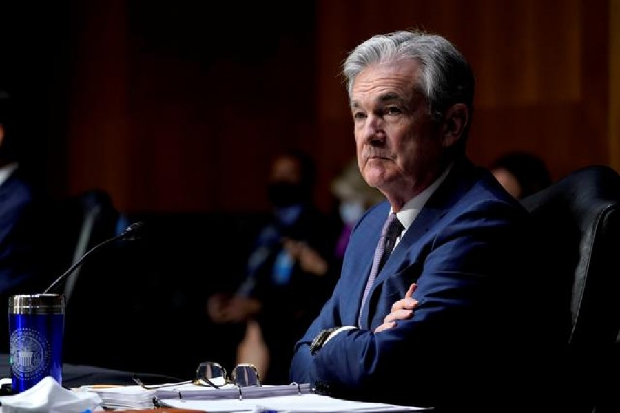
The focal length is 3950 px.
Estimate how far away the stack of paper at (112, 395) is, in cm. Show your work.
Edges: (79, 389), (154, 390)
Physical size across the view ~ 9.2 cm
Size in the image = sqrt((154 - 79)**2 + (390 - 389)**2) = 75 px
Distance from the camera = focal length * physical size / size in the image = 3950 * 9.2 / 75 = 484.5 cm
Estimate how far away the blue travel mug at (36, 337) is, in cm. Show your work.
Edges: (20, 294), (20, 392)
Physical size across the view ~ 12.2 cm
Size in the image = 392 - 294 = 98 px
Distance from the camera = focal length * physical size / size in the image = 3950 * 12.2 / 98 = 491.7 cm
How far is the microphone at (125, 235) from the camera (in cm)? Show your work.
Edges: (44, 290), (143, 226)
Physical size across the view ~ 15.1 cm
Size in the image = sqrt((143 - 44)**2 + (290 - 226)**2) = 118 px
Distance from the camera = focal length * physical size / size in the image = 3950 * 15.1 / 118 = 505.5 cm
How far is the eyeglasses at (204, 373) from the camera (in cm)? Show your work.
Edges: (132, 377), (259, 373)
Physical size across the view ~ 16.2 cm
Size in the image = sqrt((259 - 132)**2 + (377 - 373)**2) = 127 px
Distance from the camera = focal length * physical size / size in the image = 3950 * 16.2 / 127 = 503.9 cm
